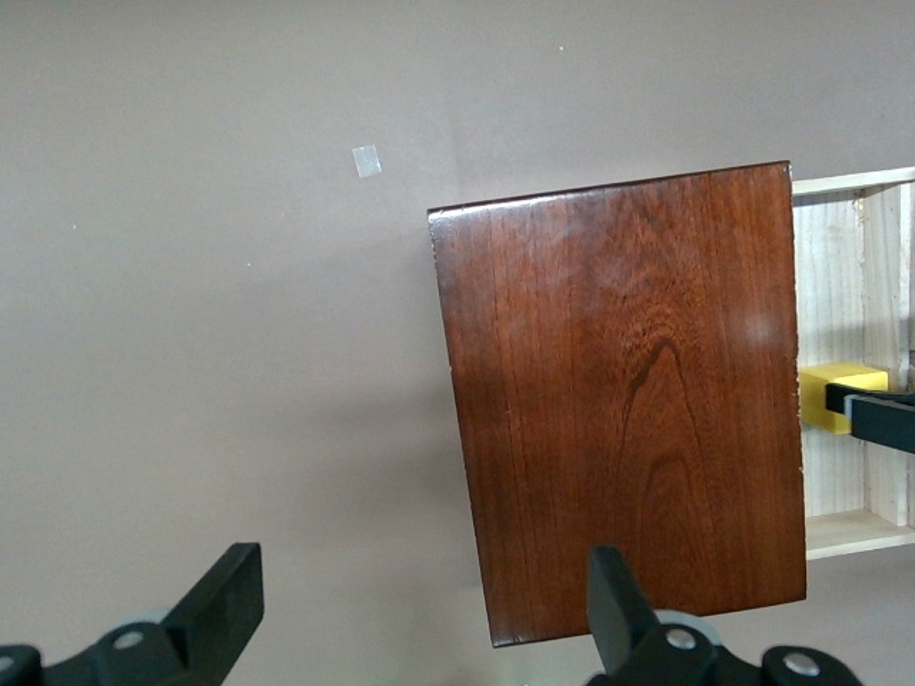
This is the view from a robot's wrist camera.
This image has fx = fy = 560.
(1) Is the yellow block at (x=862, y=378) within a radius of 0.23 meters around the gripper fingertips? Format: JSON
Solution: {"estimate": false}
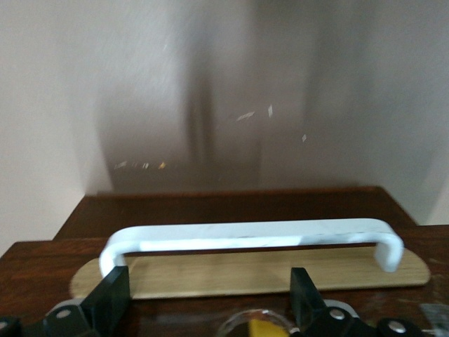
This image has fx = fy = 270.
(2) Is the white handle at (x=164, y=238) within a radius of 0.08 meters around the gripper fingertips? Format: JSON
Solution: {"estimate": true}
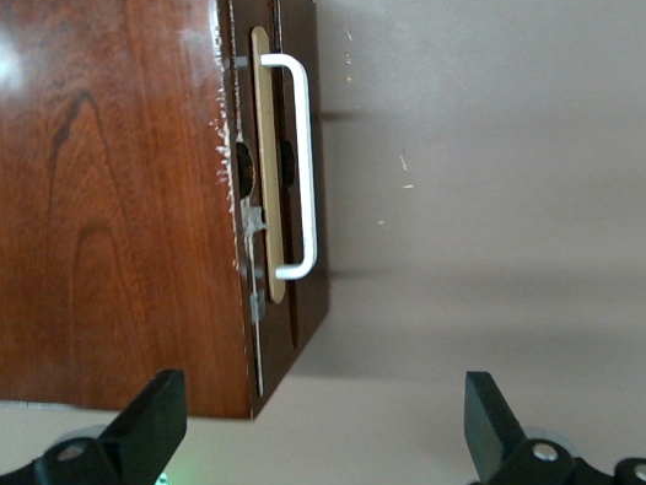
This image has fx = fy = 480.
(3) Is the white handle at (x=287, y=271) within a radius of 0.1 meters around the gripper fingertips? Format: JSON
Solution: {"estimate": false}
